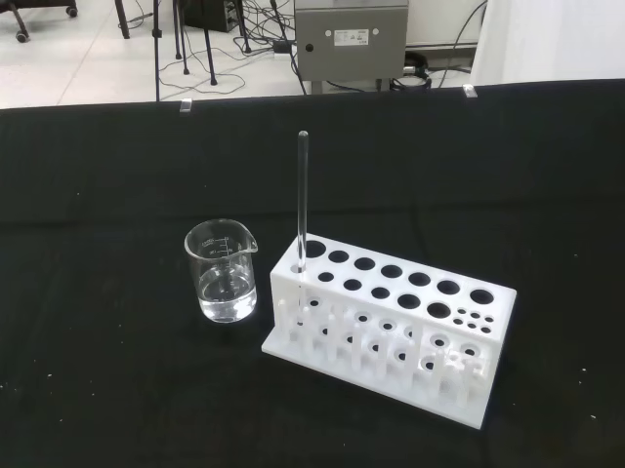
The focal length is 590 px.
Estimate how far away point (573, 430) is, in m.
0.552
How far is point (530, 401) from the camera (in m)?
0.577
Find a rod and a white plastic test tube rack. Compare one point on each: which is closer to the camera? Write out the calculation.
Rod: at (303, 138), depth ≈ 49.1 cm
White plastic test tube rack: at (411, 331), depth ≈ 55.7 cm
Comparison: 49.1 < 55.7
Closer: rod
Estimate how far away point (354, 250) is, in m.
0.617
